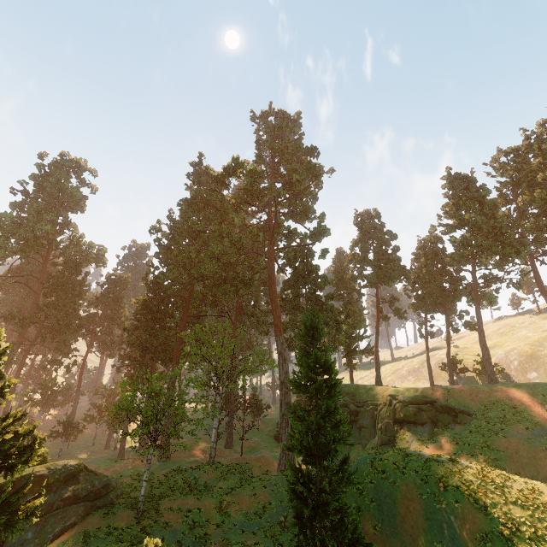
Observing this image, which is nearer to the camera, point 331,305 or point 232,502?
point 232,502

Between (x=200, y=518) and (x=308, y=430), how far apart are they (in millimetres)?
12098

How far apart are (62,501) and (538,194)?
61013 mm

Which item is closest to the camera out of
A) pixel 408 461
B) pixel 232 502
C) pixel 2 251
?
pixel 408 461

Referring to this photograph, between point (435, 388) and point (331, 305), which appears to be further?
point (331, 305)

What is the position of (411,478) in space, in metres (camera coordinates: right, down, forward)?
(9.71, 14.40, 19.23)

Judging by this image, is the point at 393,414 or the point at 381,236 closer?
the point at 393,414

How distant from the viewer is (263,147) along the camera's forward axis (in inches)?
1741

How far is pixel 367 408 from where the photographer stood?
36031mm

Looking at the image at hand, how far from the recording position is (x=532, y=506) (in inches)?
616

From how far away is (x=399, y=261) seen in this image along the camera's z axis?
43.5 m

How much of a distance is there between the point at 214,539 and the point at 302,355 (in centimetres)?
1419

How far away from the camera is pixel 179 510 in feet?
68.8

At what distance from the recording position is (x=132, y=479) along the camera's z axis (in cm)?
2852

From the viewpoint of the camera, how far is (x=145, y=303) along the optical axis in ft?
135

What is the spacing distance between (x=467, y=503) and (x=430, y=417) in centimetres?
1332

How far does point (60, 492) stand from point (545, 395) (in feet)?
142

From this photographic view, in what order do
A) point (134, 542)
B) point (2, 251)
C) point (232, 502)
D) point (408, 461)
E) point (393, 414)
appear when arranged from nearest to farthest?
point (134, 542), point (408, 461), point (232, 502), point (393, 414), point (2, 251)

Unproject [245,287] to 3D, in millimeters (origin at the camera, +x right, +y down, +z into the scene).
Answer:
(-3364, 1708, 33125)

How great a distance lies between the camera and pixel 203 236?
3716 centimetres

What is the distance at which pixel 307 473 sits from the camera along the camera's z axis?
1622cm

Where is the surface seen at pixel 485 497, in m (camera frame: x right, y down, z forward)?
(12.77, 13.55, 16.52)

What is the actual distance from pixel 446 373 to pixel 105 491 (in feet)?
174
